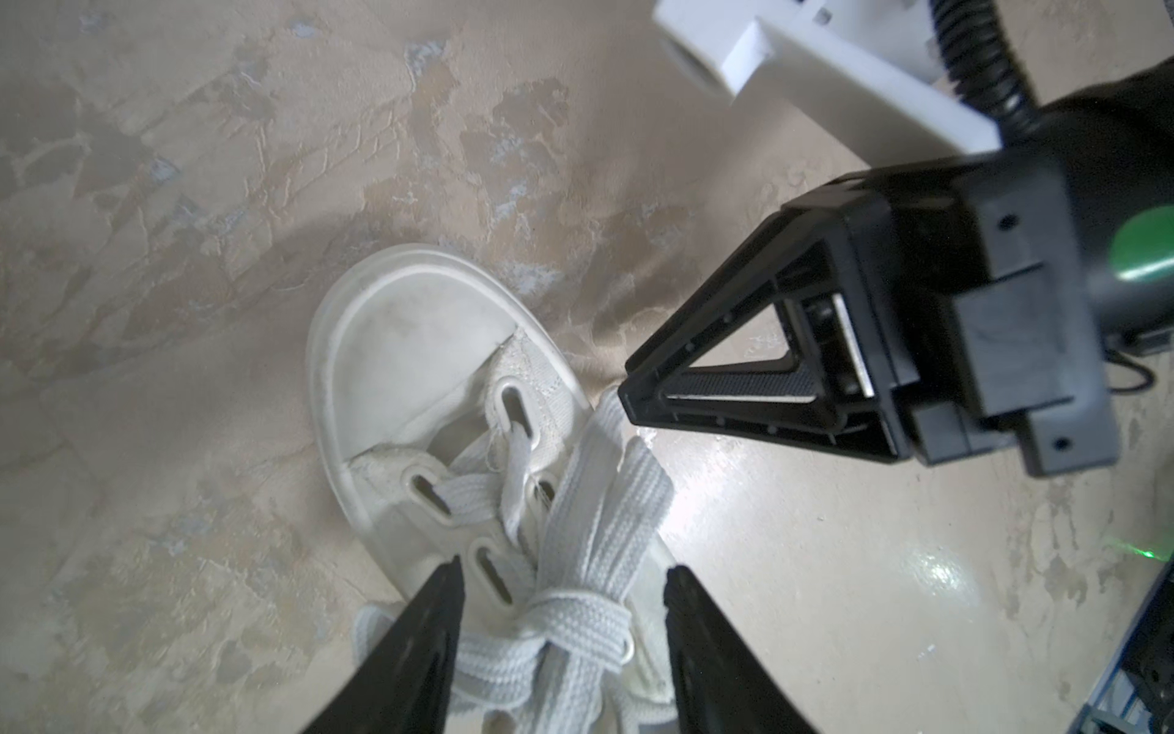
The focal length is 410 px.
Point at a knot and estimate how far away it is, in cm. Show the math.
Location: (581, 620)
Opposite edges: (530, 598), (626, 641)
Size in pixels = √((626 − 530)² + (641 − 598)²) = 105 px
Actual size ≈ 2.8 cm
Distance from the camera = focal length × actual size ÷ size in pixels = 410 × 2.8 ÷ 105 = 10.9 cm
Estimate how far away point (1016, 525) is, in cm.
27.4
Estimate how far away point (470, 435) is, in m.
0.14
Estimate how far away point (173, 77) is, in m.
0.16
